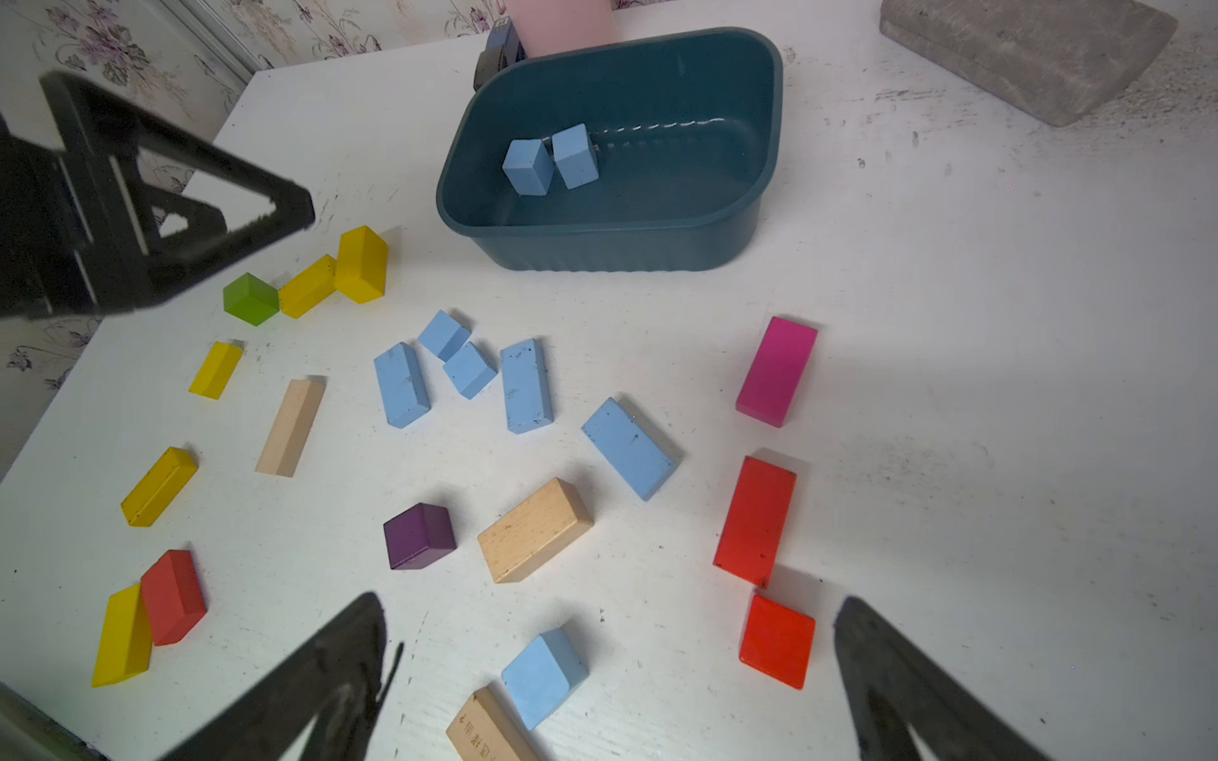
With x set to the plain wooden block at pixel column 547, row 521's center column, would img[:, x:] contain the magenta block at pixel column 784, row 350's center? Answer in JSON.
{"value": "yes"}
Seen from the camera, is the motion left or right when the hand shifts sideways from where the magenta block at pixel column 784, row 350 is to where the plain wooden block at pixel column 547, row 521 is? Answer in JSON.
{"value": "left"}
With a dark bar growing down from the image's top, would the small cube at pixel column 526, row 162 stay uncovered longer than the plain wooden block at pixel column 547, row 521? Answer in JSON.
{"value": "no"}
